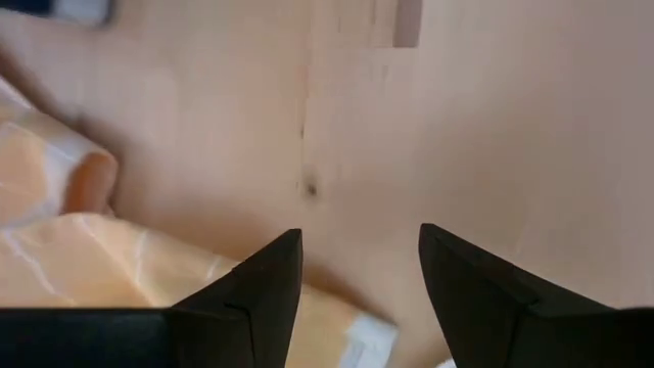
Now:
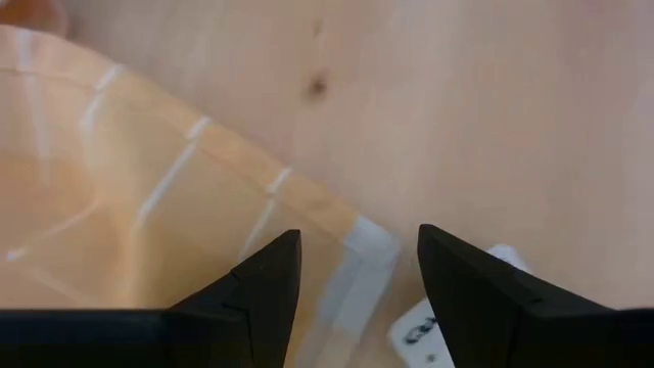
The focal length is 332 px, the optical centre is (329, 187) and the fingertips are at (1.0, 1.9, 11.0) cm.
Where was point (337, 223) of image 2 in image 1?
[340, 317]
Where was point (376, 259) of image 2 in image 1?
[376, 345]
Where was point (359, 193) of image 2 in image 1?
[361, 288]
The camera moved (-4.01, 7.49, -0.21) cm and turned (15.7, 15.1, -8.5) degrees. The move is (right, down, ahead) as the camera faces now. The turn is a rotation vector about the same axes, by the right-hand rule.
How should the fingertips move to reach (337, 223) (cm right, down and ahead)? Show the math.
Same point in image 1: (340, 317)
Lens distortion: small
Without the rotation = (340, 317) rotated by (-15.7, -15.1, 8.5) degrees = (213, 439)
Parallax in y = 439 - 223 = 216 px
Pixels from centre = 439 - 187 = 252 px
Depth = (focal length × move down - pixels from centre × move ahead) / parallax = (332 × 7.49 - 252 × (-0.21)) / 216 = (2486.68 - (-52.92)) / 216 = 2539.6 / 216 = 11.8 cm
Right of the camera = (x - centre x) × depth / focal length = (337 - 329) × 11.8 / 332 = 0.3 cm
Down from the camera = (y - centre y) × depth / focal length = (223 - 187) × 11.8 / 332 = 1.3 cm
Offset = (right, down, depth) - fingertips = (0.3, 1.3, 11.8) - (1.0, 1.9, 11.0) = (-0.7, -0.6, 0.8) cm
Would the fingertips close on that exact spot? maybe
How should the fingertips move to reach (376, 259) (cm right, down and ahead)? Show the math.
Same point in image 1: (376, 345)
Lens distortion: small
Without the rotation = (376, 345) rotated by (-15.7, -15.1, 8.5) degrees = (251, 479)
Parallax in y = 479 - 259 = 220 px
Pixels from centre = 479 - 187 = 292 px
Depth = (focal length × move down - pixels from centre × move ahead) / parallax = (332 × 7.49 - 292 × (-0.21)) / 220 = (2486.68 - (-61.32)) / 220 = 2548 / 220 = 11.6 cm
Right of the camera = (x - centre x) × depth / focal length = (376 - 329) × 11.6 / 332 = 1.6 cm
Down from the camera = (y - centre y) × depth / focal length = (259 - 187) × 11.6 / 332 = 2.5 cm
Offset = (right, down, depth) - fingertips = (1.6, 2.5, 11.6) - (1.0, 1.9, 11.0) = (0.6, 0.6, 0.6) cm
Would the fingertips close on that exact spot? yes
